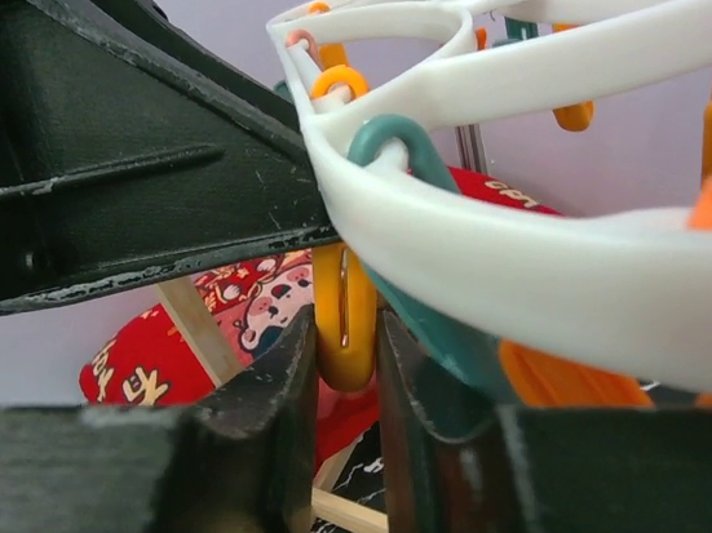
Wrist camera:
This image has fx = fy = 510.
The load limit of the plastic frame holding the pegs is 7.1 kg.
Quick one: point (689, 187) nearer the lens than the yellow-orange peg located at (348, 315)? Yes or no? No
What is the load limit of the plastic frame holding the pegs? The load limit of the plastic frame is 7.1 kg.
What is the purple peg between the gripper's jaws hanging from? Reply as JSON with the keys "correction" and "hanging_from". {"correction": "The peg between the jaws is yellow-orange, not purple", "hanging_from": "the white plastic frame"}
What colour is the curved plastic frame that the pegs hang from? White
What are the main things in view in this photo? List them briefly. Gripper jaws, plastic frame, pegs, black plastic part, printed fabric, wooden sticks
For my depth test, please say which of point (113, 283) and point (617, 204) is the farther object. Point (617, 204) lies farther out.
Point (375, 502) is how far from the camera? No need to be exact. Roughly 521 mm from the viewpoint.
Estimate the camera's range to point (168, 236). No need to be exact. About 110 mm.
